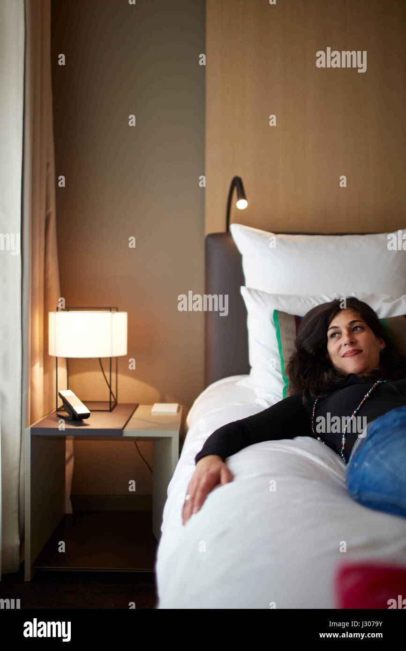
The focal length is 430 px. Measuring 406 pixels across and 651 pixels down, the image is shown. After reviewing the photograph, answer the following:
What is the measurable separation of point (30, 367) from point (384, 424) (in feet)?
4.60

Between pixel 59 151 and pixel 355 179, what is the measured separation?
153 cm

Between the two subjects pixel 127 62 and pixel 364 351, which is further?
pixel 127 62

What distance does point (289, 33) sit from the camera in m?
2.12

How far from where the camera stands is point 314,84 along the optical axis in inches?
84.4

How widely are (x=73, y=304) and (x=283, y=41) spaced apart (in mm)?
1690

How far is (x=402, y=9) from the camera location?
2.13 metres

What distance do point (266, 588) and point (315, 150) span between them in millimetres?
2063

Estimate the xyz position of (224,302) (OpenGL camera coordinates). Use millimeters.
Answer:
(104, 113, -2076)

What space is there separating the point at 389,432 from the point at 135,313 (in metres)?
1.60

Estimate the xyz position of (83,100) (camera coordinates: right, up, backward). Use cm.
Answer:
(-62, 116, -221)

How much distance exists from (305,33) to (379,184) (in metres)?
0.83

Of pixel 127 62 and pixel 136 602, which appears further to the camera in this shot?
pixel 127 62

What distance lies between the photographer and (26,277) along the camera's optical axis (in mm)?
1699

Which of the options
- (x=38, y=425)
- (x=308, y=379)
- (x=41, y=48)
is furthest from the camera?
(x=41, y=48)

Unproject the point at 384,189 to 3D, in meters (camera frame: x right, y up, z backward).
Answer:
(0.93, 0.69, -2.18)

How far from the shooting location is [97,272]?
2.22 metres

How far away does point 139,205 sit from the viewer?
2.23 m

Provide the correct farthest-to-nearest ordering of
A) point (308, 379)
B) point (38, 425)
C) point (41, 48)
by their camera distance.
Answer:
point (41, 48)
point (38, 425)
point (308, 379)

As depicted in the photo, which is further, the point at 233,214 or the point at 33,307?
the point at 233,214

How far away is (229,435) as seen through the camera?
106cm

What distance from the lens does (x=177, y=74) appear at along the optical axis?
2.20 meters

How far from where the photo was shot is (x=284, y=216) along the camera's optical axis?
2.17m
